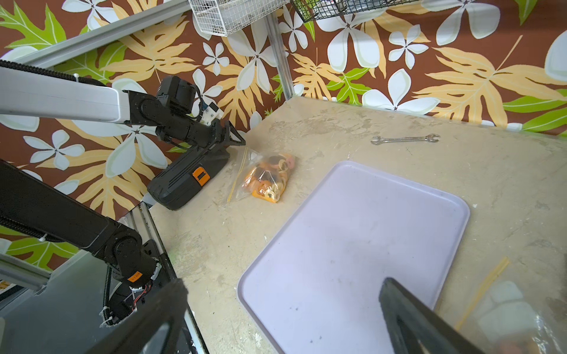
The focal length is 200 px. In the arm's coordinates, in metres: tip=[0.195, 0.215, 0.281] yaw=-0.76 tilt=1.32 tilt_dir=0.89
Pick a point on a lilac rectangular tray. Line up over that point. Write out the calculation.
Lilac rectangular tray: pixel (375, 226)
Going straight down, the gripper lands: below the picture
Error right in the picture: about 0.105 m
Error up in the picture: about 0.188 m
Picture right, in the arm's axes = (cos(yaw), sin(yaw)) = (cos(-0.76), sin(-0.76)) = (0.725, -0.689)
Picture up, in the arm's axes = (-sin(yaw), cos(yaw)) = (0.689, 0.725)
Move = error right * picture right + error up * picture up = 0.105 * (0.725, -0.689) + 0.188 * (0.689, 0.725) = (0.206, 0.064) m
Goal = tip + move = (0.195, 0.215) + (0.206, 0.064) = (0.401, 0.279) m
Distance to move = sqrt(0.206^2 + 0.064^2) = 0.216 m
Lined up before the move (within 0.02 m)? 0.216 >= 0.02, so no
